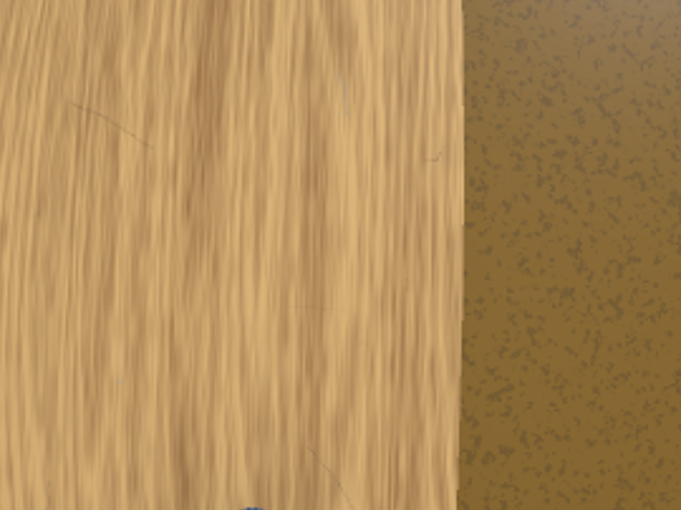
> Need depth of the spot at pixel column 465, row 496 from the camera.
27.5 cm
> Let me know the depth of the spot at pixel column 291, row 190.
28.3 cm
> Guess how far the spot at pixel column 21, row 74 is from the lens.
28.4 cm
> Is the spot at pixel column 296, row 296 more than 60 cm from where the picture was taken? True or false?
false
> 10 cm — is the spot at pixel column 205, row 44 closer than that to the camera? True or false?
false
